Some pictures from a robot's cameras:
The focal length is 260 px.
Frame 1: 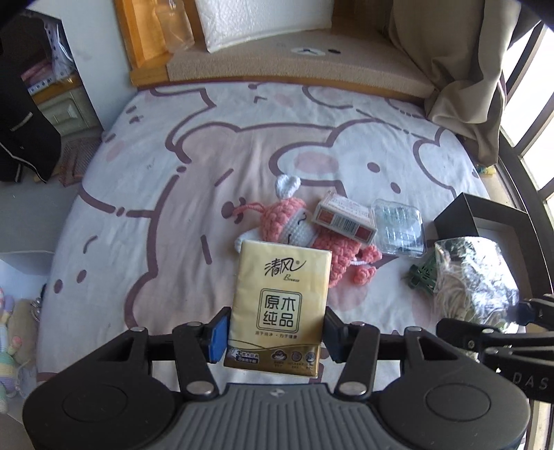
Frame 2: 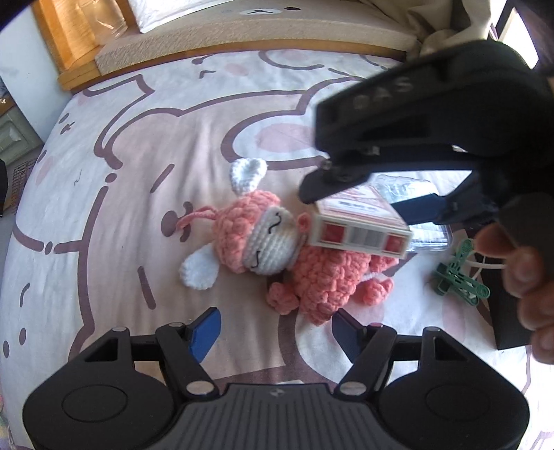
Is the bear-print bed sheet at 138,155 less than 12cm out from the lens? Nope
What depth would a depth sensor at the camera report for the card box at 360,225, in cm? 13cm
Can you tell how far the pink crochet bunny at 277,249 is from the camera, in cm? 15cm
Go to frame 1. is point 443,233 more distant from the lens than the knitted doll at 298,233 Yep
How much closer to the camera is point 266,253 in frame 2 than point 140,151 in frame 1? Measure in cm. 18cm
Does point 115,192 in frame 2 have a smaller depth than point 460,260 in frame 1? Nope
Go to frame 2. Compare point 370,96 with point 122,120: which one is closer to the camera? Point 370,96
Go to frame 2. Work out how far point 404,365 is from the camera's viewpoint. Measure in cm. 16cm
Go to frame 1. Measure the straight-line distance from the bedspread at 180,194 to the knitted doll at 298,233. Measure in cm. 16cm
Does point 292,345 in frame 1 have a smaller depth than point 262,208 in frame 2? Yep
